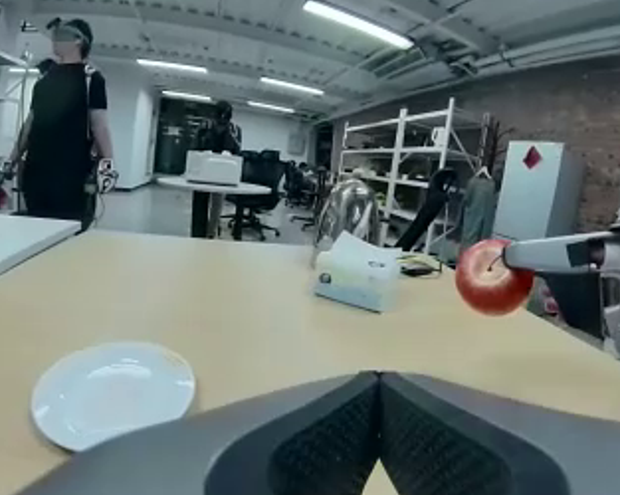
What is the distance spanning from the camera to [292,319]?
0.443m

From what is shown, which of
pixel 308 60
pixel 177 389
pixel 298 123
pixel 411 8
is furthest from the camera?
pixel 298 123

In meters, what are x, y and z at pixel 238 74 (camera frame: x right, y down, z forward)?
(-1.311, -2.923, 4.716)

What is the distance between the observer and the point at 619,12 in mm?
1234

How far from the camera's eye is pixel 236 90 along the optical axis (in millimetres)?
5013

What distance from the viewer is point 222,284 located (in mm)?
541

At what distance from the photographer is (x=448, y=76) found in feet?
11.010

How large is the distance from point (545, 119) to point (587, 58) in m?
0.732

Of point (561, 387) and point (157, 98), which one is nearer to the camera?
point (561, 387)

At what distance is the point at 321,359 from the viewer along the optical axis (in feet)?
1.163

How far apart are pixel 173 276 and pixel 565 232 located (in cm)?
281.4

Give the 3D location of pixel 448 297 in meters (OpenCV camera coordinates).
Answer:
(0.289, 0.111, 0.583)

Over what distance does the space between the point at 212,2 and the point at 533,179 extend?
13.025 feet

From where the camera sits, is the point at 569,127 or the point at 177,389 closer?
the point at 177,389

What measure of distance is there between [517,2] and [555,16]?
41.7 centimetres

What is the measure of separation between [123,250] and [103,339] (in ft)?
1.208

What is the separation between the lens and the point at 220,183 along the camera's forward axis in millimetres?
2521

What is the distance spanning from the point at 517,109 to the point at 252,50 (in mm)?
3887

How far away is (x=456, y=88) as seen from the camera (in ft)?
11.033

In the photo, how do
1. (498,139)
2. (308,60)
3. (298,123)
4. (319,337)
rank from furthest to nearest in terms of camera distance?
(298,123) > (308,60) > (498,139) > (319,337)

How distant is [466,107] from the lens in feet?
10.528

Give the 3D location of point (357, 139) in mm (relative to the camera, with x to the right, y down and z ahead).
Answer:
(751, -1800, 4730)
